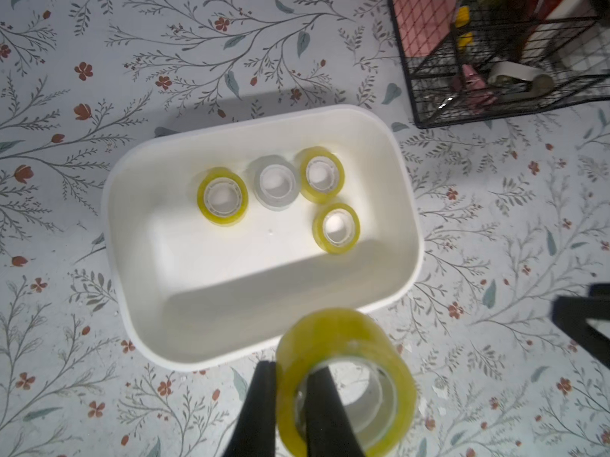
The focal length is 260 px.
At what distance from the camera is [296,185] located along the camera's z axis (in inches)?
10.03

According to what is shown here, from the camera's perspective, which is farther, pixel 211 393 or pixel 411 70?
pixel 411 70

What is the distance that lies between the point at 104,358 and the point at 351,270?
246 mm

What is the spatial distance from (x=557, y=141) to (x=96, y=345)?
0.582 metres

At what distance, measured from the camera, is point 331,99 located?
297 millimetres

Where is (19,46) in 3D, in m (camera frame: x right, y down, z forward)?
(-0.274, -0.164, 0.227)

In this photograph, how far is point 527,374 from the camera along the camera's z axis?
317 millimetres

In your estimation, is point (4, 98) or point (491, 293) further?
point (491, 293)

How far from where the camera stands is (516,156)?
347mm

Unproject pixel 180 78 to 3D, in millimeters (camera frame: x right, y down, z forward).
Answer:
(-130, -147, 259)

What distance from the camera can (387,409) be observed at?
91mm

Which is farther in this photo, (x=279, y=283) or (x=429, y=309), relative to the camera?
(x=429, y=309)

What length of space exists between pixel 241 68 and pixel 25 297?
0.290m

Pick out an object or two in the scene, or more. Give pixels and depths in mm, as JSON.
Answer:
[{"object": "storage box", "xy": [220, 261], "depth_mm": 249}, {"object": "colourless roll", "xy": [275, 203], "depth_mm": 249}, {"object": "yellow roll", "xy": [345, 355], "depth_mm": 85}]

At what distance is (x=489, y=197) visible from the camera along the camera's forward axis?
1.090 feet

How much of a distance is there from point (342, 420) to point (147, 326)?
0.176 m

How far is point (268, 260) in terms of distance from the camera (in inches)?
10.23

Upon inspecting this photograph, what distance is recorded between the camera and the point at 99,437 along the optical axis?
212 millimetres
